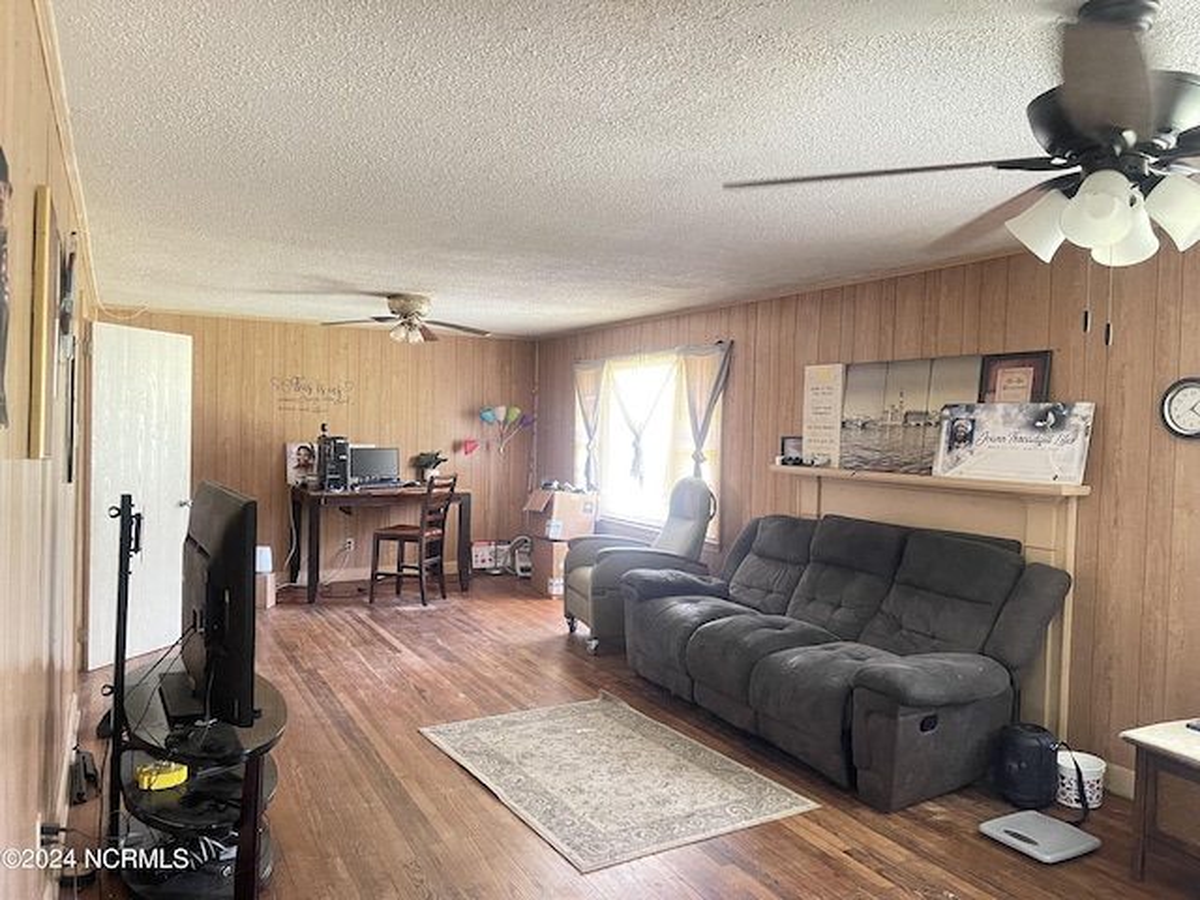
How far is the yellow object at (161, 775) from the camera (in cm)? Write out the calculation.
Edge pixels: (135, 778), (188, 773)
Real size ≈ 15.0 cm
Size in the image = √((188 − 135)² + (778 − 773)²) = 53 px
Focal length ≈ 830 px
Depth = focal length × real size / size in the image = 830 × 15.0 / 53 = 234.9 cm
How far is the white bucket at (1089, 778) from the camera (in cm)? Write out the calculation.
Edge pixels: (1076, 750), (1076, 809)
Real size ≈ 22.4 cm
Size in the image = 809 − 750 = 59 px
Depth = focal length × real size / size in the image = 830 × 22.4 / 59 = 315.1 cm
